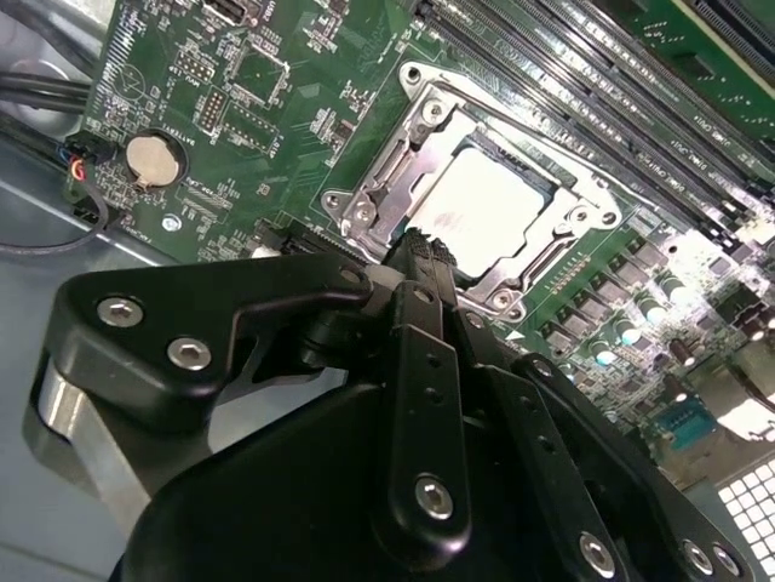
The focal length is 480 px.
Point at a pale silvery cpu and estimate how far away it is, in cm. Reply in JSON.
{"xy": [491, 212], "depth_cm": 18.2}
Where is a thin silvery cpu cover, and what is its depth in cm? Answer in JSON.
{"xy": [430, 115], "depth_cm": 16.6}
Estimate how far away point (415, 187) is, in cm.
17.9
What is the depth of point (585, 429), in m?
0.101
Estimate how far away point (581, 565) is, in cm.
6.2
